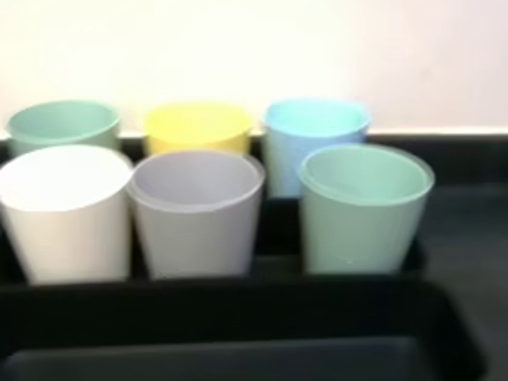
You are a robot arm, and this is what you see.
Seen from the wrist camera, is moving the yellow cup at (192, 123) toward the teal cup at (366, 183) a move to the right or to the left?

right

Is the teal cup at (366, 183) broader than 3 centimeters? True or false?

true

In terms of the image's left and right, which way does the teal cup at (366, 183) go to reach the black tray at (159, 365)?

left

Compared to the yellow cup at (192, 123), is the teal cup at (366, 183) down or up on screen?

down

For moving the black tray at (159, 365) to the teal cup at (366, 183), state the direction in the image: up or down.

up

